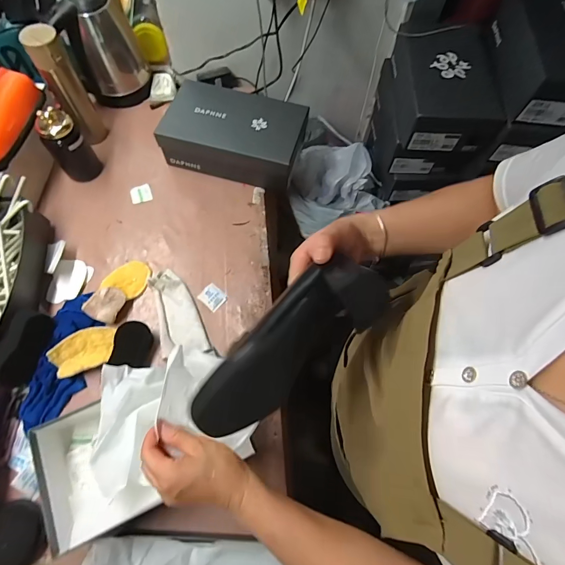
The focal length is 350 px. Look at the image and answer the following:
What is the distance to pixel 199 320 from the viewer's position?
678mm

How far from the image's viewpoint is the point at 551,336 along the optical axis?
0.697ft

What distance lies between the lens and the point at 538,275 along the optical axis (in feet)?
0.764

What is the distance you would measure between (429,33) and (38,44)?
31.59 inches

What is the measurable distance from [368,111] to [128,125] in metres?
0.704

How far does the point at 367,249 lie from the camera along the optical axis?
44.2cm

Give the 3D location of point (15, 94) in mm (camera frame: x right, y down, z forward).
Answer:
(-529, -372, 694)

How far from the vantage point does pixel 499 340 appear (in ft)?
0.805

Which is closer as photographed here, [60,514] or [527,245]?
[527,245]

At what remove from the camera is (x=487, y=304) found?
263 millimetres

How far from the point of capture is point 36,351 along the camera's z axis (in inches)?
23.69

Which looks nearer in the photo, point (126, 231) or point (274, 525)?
point (274, 525)

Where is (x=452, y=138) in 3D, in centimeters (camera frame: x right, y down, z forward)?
(36.1, -30.5, 74.4)

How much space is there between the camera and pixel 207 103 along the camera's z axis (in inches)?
30.25

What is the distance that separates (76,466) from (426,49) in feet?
3.494

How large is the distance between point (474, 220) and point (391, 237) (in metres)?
0.094

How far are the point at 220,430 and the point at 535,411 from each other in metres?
0.259

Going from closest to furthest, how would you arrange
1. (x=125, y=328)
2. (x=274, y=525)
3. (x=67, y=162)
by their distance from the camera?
(x=274, y=525), (x=125, y=328), (x=67, y=162)

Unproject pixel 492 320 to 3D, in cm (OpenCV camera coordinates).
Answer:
(15.3, 2.7, 25.6)

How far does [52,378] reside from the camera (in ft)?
2.025

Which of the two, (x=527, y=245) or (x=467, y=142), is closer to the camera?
(x=527, y=245)

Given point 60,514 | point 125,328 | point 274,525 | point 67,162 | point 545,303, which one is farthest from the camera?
point 67,162

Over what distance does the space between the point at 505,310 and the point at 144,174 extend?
2.580 ft
